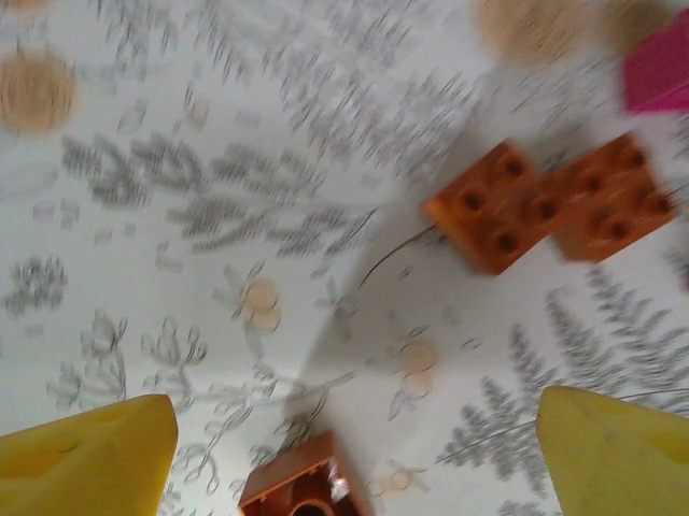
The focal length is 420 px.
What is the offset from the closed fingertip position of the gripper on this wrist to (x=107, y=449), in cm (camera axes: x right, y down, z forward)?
(-4.2, -0.2, -2.4)

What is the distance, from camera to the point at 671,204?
5.01 inches

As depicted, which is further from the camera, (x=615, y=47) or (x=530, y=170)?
(x=615, y=47)

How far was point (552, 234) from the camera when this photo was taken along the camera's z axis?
0.148 meters

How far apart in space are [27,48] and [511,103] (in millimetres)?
169

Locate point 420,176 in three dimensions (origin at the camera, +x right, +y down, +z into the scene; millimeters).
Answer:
(25, -29, 147)

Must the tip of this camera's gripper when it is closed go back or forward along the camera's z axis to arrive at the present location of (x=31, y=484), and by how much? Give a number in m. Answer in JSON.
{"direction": "back", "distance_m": 0.035}

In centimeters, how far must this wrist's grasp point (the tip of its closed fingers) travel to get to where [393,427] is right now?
5.9

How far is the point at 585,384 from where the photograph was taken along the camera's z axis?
0.149 m

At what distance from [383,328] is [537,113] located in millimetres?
95

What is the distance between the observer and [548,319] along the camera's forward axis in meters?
0.149

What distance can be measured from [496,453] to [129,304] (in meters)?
0.137

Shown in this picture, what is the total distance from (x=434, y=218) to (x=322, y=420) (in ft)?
0.263

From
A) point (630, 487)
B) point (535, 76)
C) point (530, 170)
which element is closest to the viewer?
point (630, 487)

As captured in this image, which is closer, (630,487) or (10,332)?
(630,487)

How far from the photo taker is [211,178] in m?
0.144

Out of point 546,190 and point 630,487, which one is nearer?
point 630,487

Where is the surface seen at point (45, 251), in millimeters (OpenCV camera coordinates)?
(-102, -3, 141)

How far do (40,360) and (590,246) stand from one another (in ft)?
0.603

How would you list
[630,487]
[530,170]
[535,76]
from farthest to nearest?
[535,76] > [530,170] > [630,487]

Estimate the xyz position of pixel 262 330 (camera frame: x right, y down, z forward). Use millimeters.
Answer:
(-29, 25, 144)

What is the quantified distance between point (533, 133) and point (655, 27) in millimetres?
61

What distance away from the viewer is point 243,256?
0.472 feet

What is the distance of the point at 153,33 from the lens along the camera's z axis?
14.4 centimetres

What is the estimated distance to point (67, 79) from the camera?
0.142 m

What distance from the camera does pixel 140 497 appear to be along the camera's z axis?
80 millimetres

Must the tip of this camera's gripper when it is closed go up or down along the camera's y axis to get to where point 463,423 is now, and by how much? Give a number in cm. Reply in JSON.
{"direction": "down", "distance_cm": 2.3}
